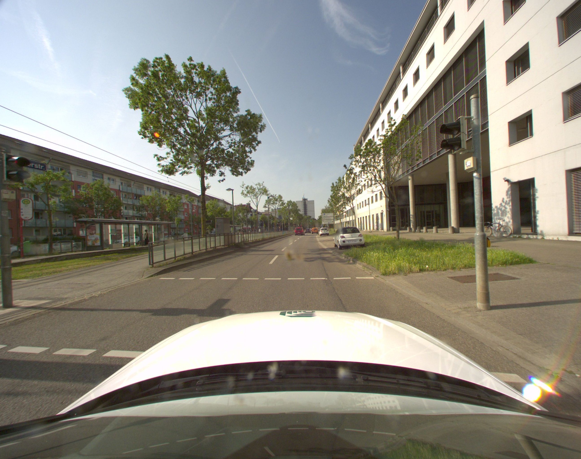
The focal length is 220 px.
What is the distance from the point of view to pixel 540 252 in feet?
24.9

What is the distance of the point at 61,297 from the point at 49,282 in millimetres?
2731

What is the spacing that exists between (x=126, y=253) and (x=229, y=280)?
1521 cm

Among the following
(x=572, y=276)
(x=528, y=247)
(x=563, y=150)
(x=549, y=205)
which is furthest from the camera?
(x=549, y=205)

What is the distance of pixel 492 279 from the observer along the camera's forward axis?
5254 millimetres

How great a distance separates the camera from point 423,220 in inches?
1548

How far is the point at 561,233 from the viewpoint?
10056mm

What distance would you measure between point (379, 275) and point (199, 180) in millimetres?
12173

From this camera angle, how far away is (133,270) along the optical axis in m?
8.19

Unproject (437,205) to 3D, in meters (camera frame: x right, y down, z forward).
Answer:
(23.39, -3.71, 35.62)

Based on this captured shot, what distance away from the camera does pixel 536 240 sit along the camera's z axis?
10.3 metres

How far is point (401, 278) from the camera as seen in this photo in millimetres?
6188

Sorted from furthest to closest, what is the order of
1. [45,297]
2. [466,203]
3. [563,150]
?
[466,203]
[563,150]
[45,297]

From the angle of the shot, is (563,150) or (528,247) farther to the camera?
(563,150)

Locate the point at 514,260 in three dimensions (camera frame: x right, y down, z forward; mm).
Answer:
(6404, 919, 6333)

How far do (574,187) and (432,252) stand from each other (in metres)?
7.78

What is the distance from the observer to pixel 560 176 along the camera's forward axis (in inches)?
395

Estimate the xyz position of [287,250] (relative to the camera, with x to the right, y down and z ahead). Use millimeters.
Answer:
(-496, 1546, 14954)

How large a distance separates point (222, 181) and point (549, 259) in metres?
16.9

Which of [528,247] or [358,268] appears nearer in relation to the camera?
[358,268]

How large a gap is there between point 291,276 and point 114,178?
183ft

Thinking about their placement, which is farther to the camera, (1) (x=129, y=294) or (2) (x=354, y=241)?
(2) (x=354, y=241)

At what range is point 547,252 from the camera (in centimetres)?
749
